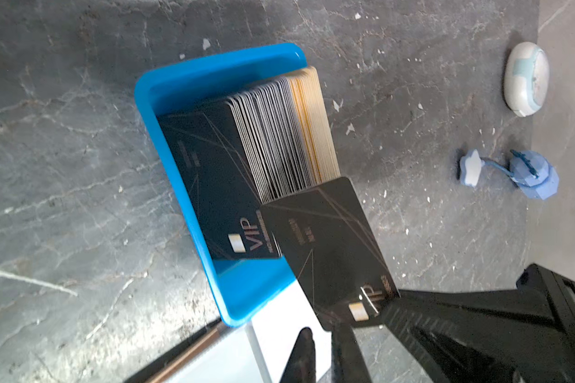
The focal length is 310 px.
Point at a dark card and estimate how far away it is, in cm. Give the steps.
Position in the image: (319, 224)
Edge pixels: (295, 275), (375, 240)
Span in the image = √((375 - 295)² + (275 - 240)²) = 87 px
Physical span ≈ 4.8 cm
Depth = focal length × physical span / span in the image = 310 × 4.8 / 87 = 17.1 cm
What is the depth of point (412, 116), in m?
0.335
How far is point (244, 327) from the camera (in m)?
0.213
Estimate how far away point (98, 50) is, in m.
0.154
